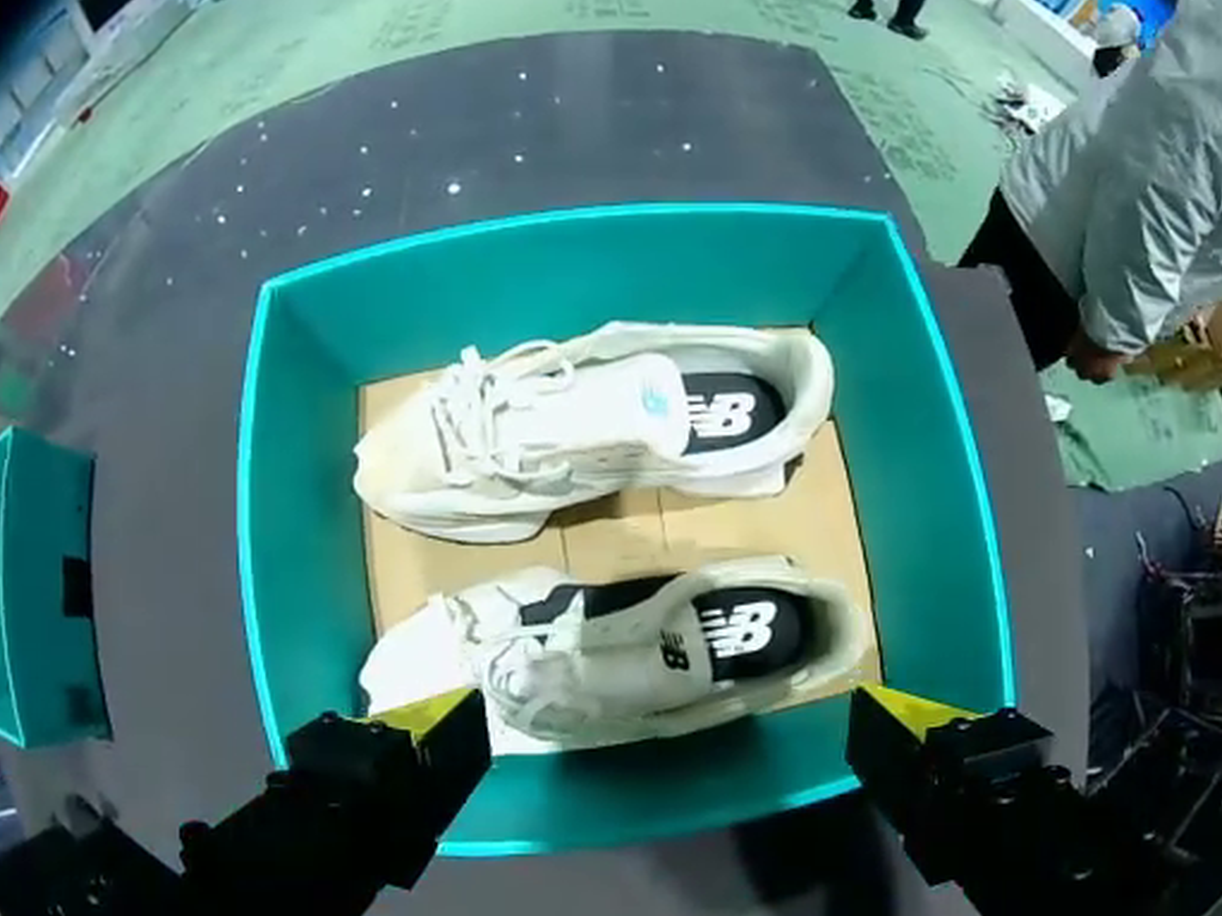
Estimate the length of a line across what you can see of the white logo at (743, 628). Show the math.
Actual span ≈ 3.3 cm
Endpoints: (704, 635), (768, 625)
Span in the image = √((768 − 704)² + (635 − 625)²) = 65 px
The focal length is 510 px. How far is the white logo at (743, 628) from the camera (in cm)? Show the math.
Depth = focal length × actual span / span in the image = 510 × 3.3 / 65 = 25.9 cm
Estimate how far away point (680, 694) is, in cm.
23.3
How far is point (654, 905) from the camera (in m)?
0.30
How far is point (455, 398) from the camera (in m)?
0.25
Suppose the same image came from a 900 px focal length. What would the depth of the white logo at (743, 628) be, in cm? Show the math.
Depth = focal length × actual span / span in the image = 900 × 3.3 / 65 = 45.7 cm
